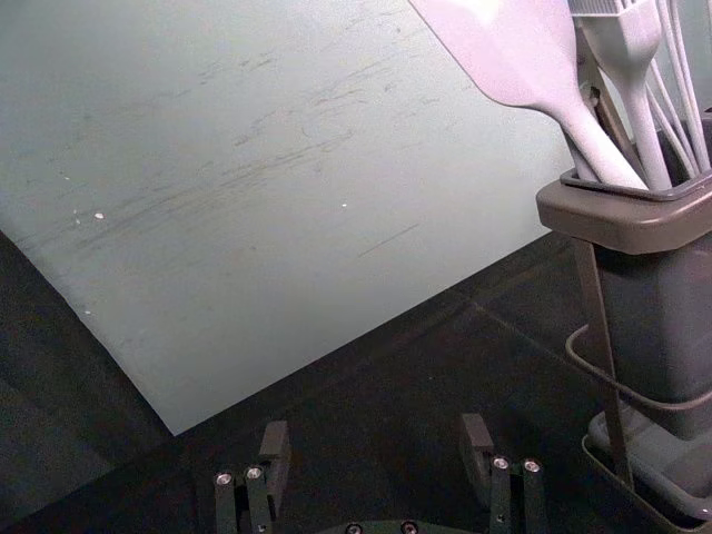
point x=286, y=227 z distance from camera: 684 mm.
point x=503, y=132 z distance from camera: 774 mm.
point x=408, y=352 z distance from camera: 459 mm.
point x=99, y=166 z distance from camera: 574 mm.
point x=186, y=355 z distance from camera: 683 mm.
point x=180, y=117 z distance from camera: 592 mm.
